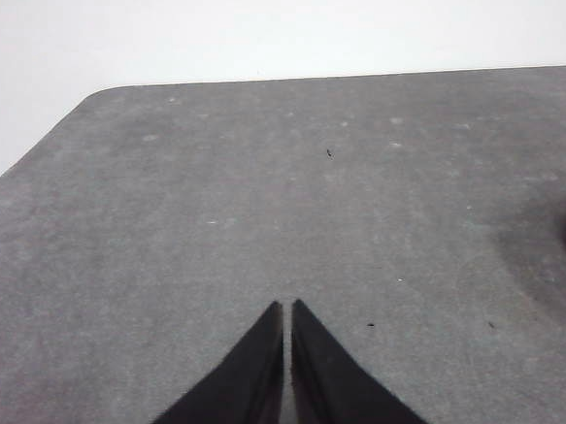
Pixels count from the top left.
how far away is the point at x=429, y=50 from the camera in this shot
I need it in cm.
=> 68.4 centimeters
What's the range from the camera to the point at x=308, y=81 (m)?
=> 0.689 meters
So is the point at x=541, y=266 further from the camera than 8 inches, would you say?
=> yes
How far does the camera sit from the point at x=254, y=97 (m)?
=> 0.642 meters
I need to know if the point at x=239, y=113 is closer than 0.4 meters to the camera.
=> no
